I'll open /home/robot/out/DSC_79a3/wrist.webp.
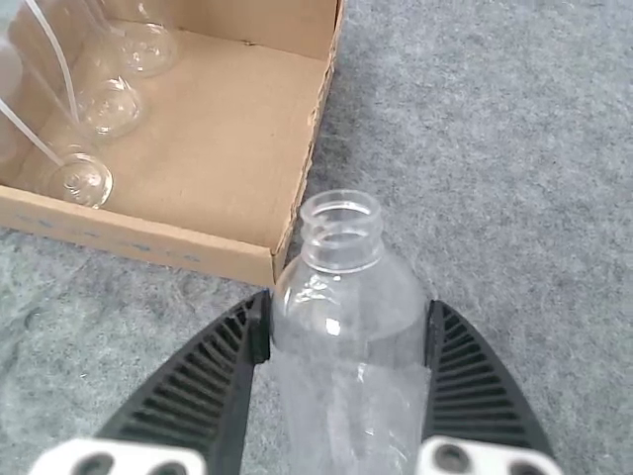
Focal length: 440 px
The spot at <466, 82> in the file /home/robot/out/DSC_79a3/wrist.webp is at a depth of 12 inches.
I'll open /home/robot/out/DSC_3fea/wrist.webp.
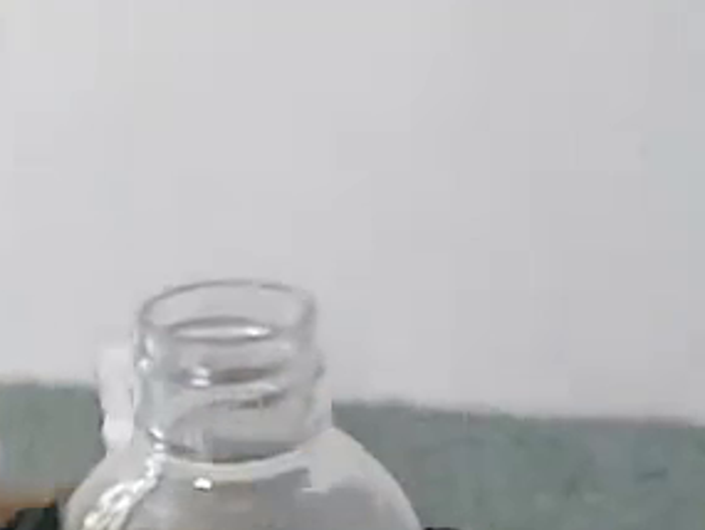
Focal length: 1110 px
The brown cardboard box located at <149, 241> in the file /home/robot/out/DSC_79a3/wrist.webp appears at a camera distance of 8 inches.
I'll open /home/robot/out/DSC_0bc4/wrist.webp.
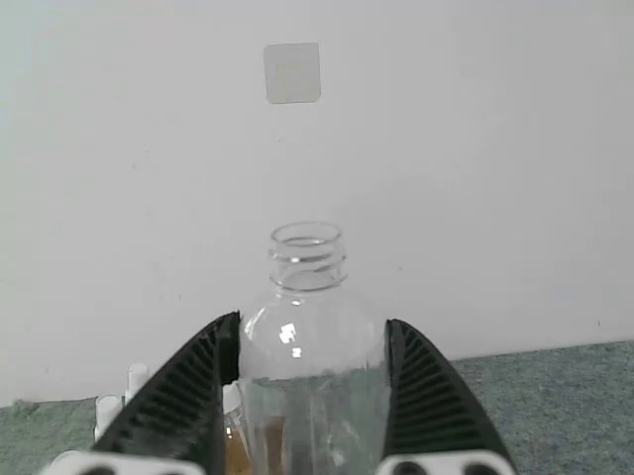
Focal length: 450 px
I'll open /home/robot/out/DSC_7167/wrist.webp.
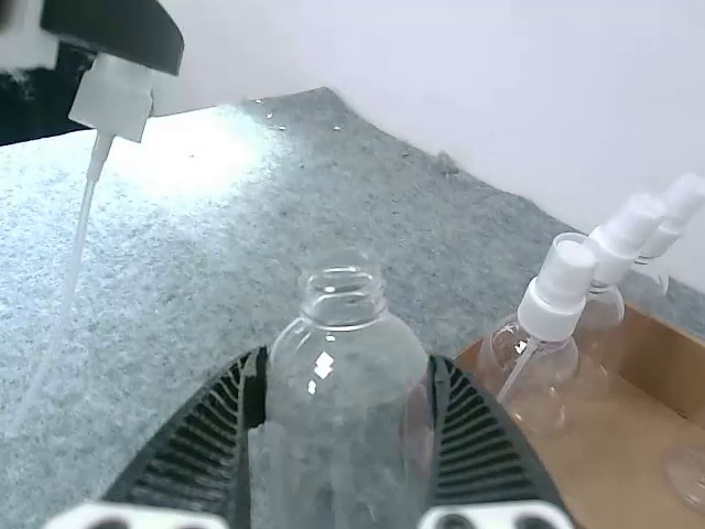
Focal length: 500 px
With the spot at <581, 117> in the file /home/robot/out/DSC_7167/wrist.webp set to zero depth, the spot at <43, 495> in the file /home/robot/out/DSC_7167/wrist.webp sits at -10 inches.
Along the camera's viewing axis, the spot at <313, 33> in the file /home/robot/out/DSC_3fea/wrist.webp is 21 inches out.
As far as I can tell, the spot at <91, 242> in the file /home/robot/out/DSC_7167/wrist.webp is 15 inches from the camera.
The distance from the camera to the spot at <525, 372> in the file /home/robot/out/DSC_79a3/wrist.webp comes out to 9 inches.
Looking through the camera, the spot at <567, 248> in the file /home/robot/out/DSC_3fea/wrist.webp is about 23 inches away.
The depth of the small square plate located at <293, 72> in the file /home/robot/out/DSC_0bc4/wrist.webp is 20 inches.
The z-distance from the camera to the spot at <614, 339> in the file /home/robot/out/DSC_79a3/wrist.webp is 10 inches.
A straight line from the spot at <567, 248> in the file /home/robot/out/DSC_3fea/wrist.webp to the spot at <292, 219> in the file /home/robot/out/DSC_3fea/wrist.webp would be 6 inches long.
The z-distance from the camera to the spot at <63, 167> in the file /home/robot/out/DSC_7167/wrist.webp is 18 inches.
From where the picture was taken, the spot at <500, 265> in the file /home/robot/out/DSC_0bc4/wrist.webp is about 23 inches away.
